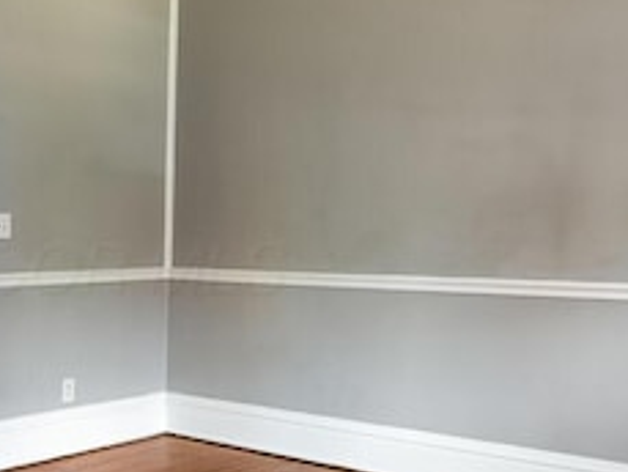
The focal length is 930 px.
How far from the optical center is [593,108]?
13.7 ft

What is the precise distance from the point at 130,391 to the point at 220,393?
0.50 m

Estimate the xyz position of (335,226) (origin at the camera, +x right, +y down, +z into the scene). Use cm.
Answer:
(9, -5, 478)

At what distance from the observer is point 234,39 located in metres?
5.10

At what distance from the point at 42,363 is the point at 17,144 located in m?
1.11

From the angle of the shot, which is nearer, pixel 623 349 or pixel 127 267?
pixel 623 349

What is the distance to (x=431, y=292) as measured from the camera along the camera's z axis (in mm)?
4514

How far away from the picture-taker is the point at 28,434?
4407 millimetres

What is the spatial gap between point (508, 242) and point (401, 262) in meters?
0.51

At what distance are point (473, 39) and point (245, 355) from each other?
6.38 feet

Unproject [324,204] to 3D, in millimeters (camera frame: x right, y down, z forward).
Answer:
(33, -156, 4805)

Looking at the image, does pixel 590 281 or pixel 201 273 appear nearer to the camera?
pixel 590 281

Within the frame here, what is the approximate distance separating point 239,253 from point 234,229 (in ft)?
0.46

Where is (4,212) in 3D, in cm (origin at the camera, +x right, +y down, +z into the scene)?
(-149, -12, 428)

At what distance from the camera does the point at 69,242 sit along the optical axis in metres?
4.66

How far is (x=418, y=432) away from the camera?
4523mm

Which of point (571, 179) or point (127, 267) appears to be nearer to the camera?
point (571, 179)

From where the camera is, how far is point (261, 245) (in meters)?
5.00

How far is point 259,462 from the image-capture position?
4.74 metres

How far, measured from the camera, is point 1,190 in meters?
4.27

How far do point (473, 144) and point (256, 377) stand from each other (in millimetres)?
1637
